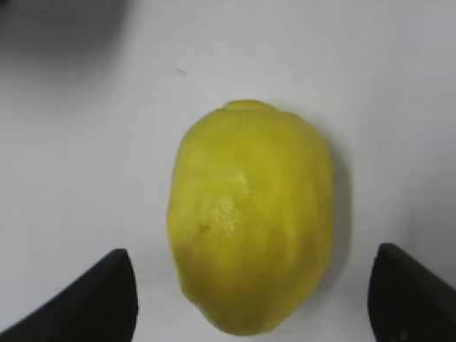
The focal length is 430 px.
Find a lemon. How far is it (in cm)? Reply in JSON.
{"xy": [251, 209], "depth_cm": 13.6}
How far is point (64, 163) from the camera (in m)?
0.212
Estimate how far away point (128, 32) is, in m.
0.195
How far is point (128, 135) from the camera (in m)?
0.204
